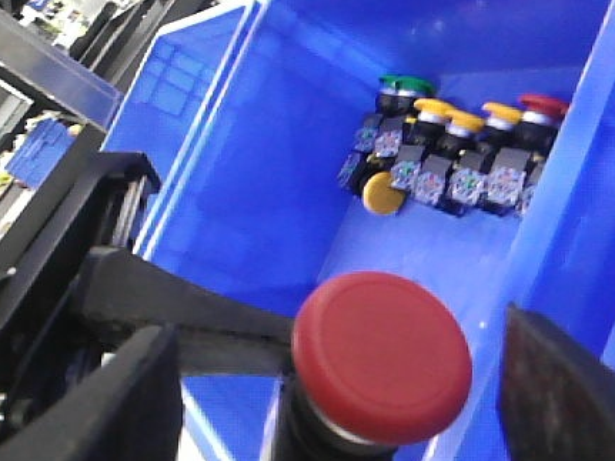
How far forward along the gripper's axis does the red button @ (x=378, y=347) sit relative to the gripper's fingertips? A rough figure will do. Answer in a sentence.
The approach depth from the fingertips to the red button @ (x=378, y=347) is about 2 cm.
